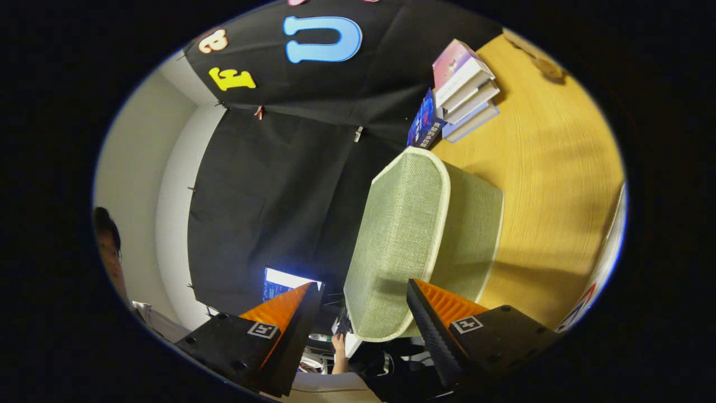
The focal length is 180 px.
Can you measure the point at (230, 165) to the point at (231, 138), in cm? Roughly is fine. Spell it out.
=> Twenty-seven centimetres.
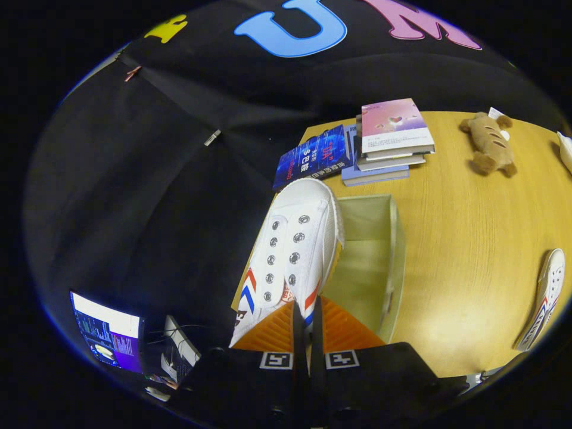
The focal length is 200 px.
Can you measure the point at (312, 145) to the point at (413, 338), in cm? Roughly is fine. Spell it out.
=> Sixty-two centimetres.
